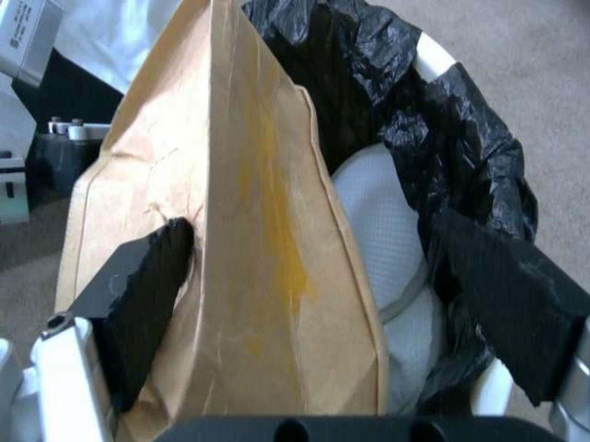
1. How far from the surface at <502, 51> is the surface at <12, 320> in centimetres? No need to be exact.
134
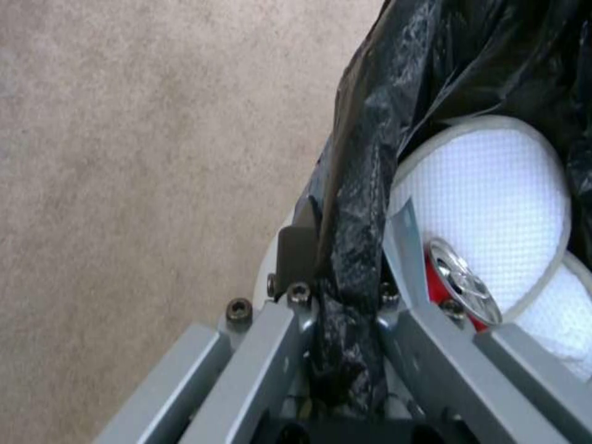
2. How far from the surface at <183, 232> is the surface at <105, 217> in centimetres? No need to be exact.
9
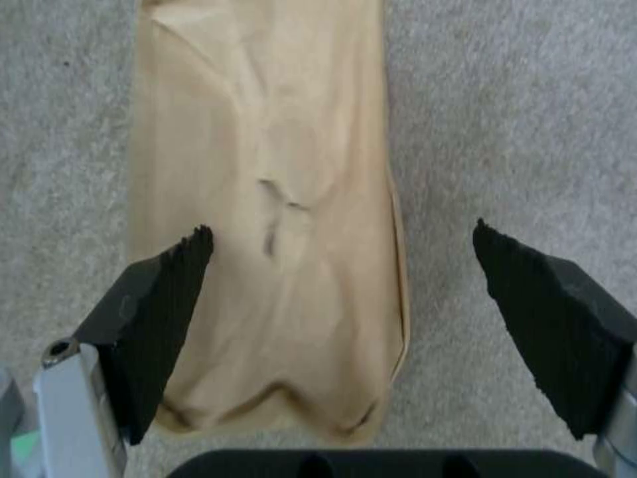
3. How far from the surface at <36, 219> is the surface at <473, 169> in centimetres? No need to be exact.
23
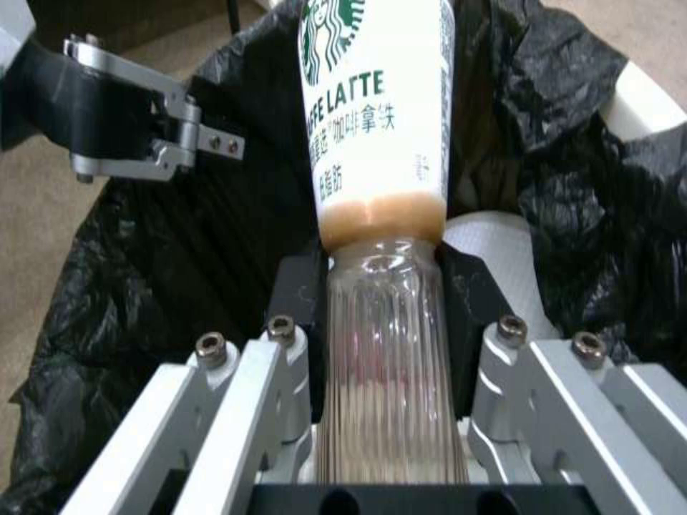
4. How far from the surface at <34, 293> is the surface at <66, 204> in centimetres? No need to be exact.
14
